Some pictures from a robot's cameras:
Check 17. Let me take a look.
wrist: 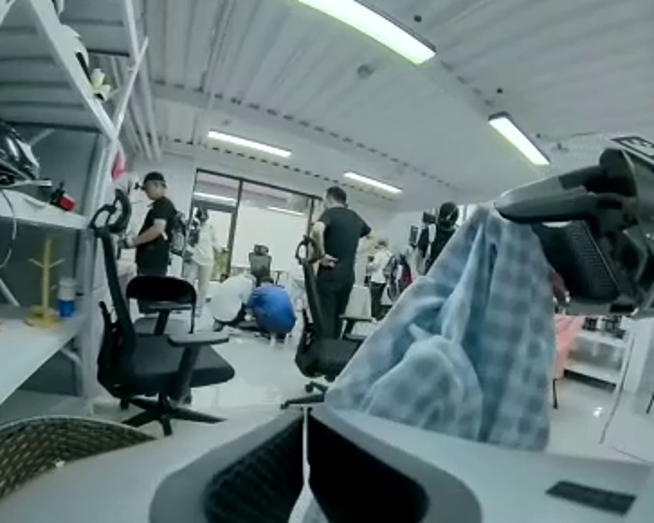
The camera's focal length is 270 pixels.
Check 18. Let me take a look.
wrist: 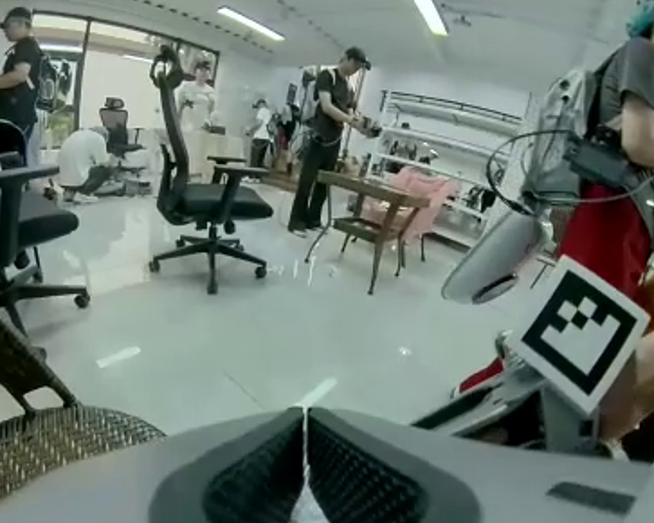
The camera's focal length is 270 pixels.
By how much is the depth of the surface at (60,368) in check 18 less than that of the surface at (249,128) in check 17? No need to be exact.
312 cm.
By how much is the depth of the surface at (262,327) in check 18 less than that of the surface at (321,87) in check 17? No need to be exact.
155 cm.
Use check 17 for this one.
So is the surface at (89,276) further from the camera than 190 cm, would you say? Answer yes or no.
No.
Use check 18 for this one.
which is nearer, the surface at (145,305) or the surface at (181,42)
The surface at (145,305).
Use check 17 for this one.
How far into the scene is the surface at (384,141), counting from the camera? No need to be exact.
372 cm.
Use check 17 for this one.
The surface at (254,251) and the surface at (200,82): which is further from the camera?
The surface at (254,251).
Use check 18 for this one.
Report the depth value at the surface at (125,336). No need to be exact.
85 cm.
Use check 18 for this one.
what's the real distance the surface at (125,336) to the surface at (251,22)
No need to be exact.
425 cm.
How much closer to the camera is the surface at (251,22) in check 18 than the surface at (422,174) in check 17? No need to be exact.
151 cm.
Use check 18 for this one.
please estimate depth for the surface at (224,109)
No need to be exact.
444 cm.
